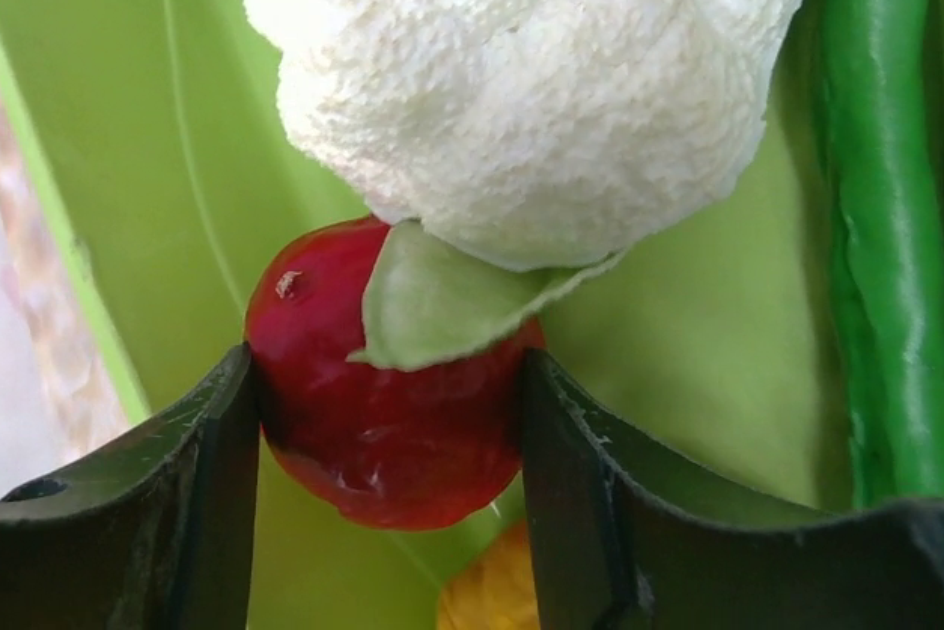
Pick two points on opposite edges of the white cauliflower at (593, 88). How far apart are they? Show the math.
True size ≈ 8.6 cm
Edges: (279, 88), (768, 88)
Apparent size = 768 − 279 = 489 px
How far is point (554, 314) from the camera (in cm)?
18.3
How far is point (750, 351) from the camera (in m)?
0.160
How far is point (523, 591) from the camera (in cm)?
14.5
